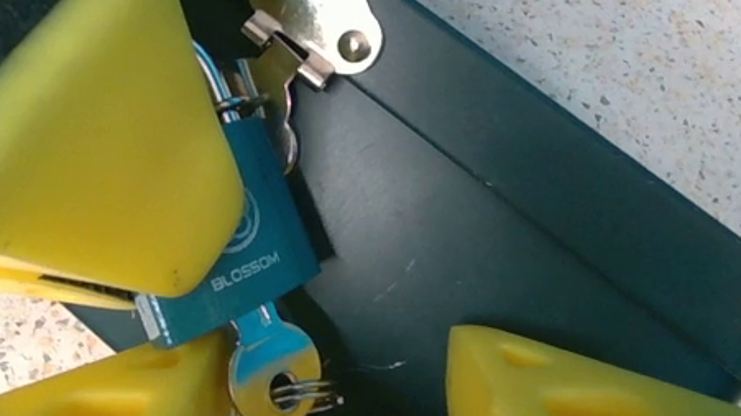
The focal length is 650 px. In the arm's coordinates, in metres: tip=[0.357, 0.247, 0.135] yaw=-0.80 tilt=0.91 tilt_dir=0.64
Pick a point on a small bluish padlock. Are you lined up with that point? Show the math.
Small bluish padlock: pixel (266, 260)
Where the gripper would land, going straight down: (334, 359)
Offset right in the image: about -0.011 m
Offset up in the image: about 0.011 m
Image right, in the arm's axes = (cos(yaw), sin(yaw)) = (cos(-0.80), sin(-0.80)) = (0.697, -0.717)
Image up, in the arm's axes = (-sin(yaw), cos(yaw)) = (0.717, 0.697)
Move = offset right * image right + offset up * image up = -0.011 * (0.697, -0.717) + 0.011 * (0.717, 0.697) = (0.000, 0.016) m
Target = tip + move = (0.357, 0.247) + (0.000, 0.016) = (0.357, 0.263) m
Distance to move = sqrt(0.000^2 + 0.016^2) = 0.016 m
Lined up (within 0.02 m)? 0.016 < 0.02, so yes
